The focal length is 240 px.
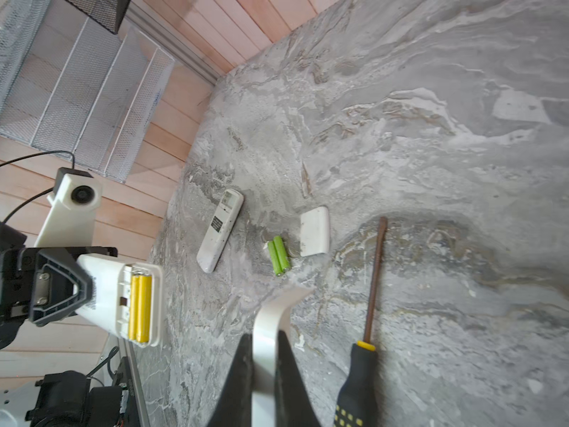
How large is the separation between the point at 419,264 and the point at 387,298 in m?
0.035

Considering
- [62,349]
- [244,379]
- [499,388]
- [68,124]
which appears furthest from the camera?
[62,349]

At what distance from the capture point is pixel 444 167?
7.92 inches

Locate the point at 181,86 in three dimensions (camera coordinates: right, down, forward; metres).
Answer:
(-0.323, -0.372, 0.713)

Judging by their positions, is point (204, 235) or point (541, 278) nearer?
point (541, 278)

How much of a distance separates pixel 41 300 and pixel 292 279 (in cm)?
24.6

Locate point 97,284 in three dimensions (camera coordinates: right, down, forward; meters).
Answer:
(-0.155, 0.056, 0.185)

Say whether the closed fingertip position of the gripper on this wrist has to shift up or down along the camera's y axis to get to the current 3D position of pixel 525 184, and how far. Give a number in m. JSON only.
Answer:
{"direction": "up", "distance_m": 0.066}

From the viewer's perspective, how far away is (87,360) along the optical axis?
2.197 feet

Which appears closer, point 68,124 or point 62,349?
point 68,124

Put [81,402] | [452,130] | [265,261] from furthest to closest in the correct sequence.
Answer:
[81,402]
[265,261]
[452,130]

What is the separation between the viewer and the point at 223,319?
1.083ft

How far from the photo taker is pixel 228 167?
18.51 inches

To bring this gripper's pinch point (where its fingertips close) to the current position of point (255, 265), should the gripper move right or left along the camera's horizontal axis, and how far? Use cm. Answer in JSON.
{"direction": "left", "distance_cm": 3.1}

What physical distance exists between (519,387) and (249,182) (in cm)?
34.5

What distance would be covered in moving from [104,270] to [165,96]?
2.195 ft

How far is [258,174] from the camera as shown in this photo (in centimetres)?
38.6

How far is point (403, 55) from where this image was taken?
0.261 meters

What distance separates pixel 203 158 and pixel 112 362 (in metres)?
0.544

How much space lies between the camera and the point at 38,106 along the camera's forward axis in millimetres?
498

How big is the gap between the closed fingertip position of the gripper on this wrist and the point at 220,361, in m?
0.261

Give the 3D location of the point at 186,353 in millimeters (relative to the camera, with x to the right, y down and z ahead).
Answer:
(-157, 207, 369)

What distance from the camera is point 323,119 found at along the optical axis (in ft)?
1.044

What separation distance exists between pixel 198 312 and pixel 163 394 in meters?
0.137

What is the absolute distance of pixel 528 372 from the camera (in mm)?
142

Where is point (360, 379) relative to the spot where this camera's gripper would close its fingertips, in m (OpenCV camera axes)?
(0.064, 0.061, 0.083)
